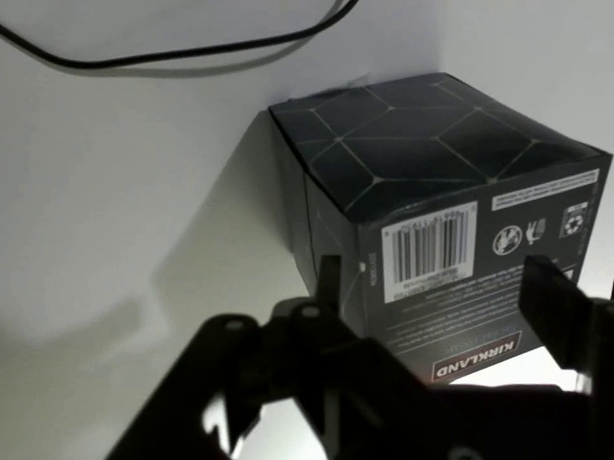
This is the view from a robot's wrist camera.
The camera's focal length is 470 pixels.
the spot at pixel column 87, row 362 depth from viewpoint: 32.0 cm
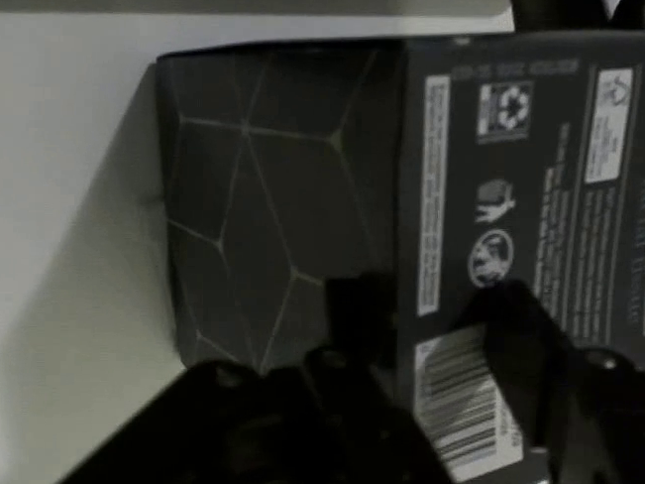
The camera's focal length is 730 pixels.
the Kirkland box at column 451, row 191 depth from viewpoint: 15.0 cm
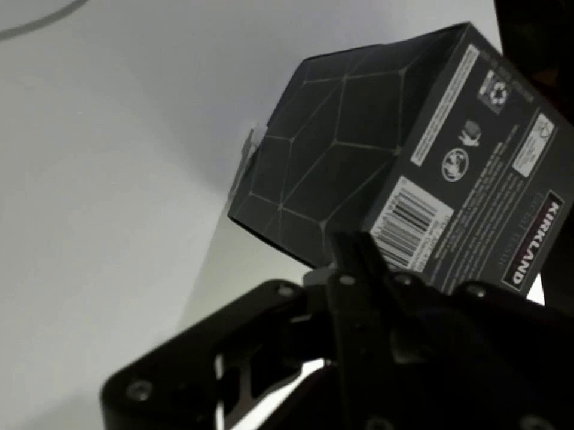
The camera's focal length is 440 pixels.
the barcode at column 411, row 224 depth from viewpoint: 17.4 cm
